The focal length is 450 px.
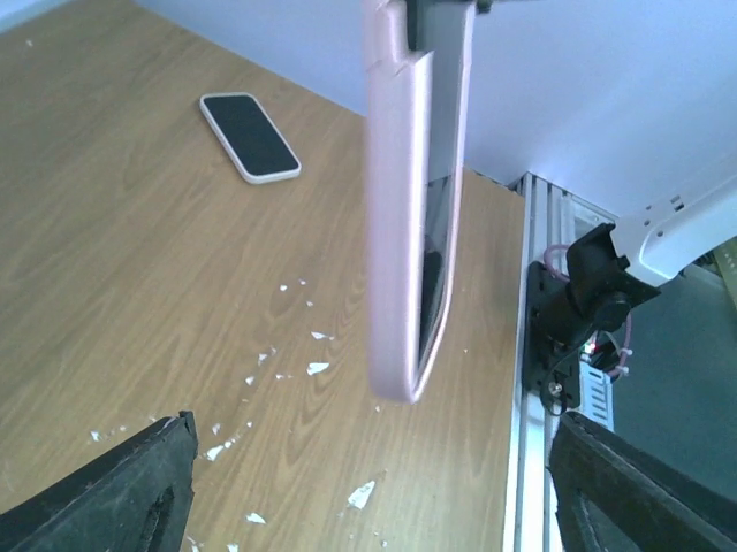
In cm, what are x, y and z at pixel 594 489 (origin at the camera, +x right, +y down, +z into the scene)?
(3.9, 3.5, 7.6)

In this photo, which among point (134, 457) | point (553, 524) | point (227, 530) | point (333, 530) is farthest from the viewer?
point (553, 524)

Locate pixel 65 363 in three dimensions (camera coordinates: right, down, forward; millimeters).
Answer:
(-236, 65, 350)

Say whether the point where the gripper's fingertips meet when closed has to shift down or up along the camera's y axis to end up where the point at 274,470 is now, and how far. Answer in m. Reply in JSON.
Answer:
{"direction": "down", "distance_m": 0.118}

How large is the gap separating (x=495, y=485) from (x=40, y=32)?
72.8 cm

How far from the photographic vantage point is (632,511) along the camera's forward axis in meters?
0.065

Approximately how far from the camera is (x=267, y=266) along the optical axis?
469 millimetres

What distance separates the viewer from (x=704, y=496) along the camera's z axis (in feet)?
0.196

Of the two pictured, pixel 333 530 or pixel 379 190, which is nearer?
pixel 379 190

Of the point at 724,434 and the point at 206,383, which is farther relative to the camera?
the point at 724,434

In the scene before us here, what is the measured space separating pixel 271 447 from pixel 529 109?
59.2cm

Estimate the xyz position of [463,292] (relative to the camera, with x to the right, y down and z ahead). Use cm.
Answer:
(11.7, 1.4, 54.6)

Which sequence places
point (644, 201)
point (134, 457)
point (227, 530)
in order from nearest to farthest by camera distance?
point (134, 457), point (227, 530), point (644, 201)

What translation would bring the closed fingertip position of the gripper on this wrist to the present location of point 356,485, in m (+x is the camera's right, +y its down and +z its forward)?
(-0.009, 0.137, 0.280)

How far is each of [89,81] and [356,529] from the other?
22.34 inches

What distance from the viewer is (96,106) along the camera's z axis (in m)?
0.512

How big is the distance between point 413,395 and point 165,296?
0.357 metres

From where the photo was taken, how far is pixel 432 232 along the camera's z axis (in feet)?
0.437

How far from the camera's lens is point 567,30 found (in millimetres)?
585

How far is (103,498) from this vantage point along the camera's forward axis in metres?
0.065

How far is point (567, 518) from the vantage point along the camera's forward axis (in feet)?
0.283

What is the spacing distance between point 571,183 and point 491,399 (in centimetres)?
45.0

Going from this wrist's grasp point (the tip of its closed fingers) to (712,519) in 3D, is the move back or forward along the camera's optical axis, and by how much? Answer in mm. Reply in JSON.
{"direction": "back", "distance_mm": 41}

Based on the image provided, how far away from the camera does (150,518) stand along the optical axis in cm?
8.2

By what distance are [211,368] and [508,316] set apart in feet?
1.138

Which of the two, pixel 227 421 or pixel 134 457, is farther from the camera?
pixel 227 421

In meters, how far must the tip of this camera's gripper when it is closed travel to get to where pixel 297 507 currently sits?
0.297
